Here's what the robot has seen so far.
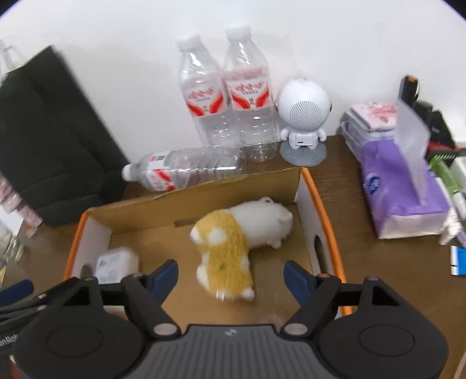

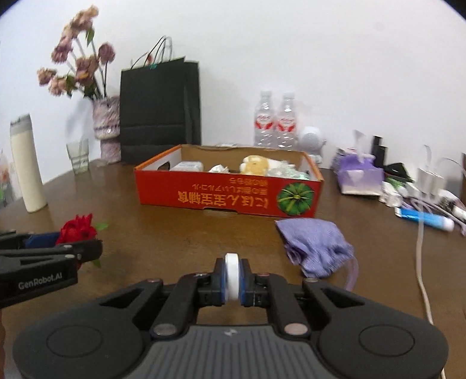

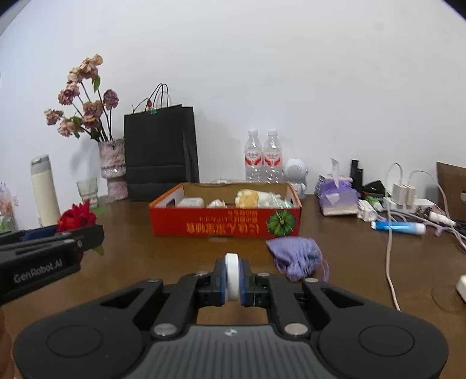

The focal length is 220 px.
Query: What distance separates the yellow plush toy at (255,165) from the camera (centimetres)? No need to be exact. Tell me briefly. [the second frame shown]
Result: I'd estimate 46 centimetres.
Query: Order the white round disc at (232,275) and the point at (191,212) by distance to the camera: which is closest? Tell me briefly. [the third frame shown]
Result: That's the white round disc at (232,275).
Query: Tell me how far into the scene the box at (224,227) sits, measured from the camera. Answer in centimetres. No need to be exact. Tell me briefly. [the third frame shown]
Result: Maybe 45 centimetres.
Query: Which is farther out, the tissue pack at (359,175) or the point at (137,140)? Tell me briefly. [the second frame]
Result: The point at (137,140) is deeper.
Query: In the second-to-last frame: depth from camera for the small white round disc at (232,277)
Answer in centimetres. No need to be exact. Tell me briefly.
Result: I'd estimate 11 centimetres.
